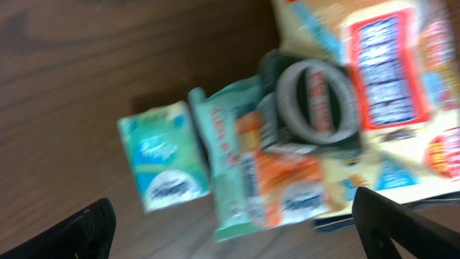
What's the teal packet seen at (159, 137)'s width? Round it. Somewhere near 5 centimetres.
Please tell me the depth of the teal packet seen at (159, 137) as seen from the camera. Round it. It's roughly 17 centimetres from the lens.
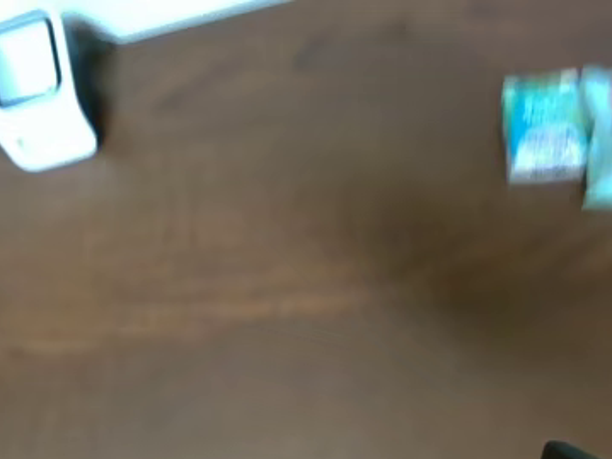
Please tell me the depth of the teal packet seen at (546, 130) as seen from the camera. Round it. It's roughly 41 centimetres from the lens.
